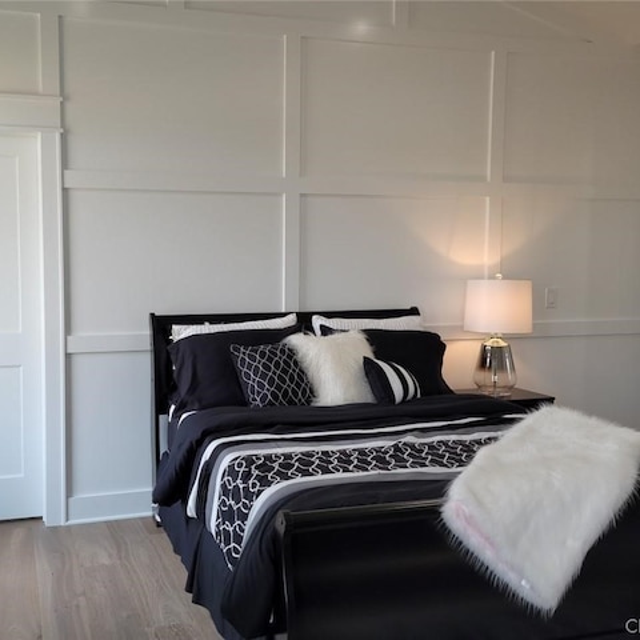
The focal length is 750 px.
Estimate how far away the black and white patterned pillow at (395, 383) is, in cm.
329.9
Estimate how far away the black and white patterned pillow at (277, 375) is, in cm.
325.0
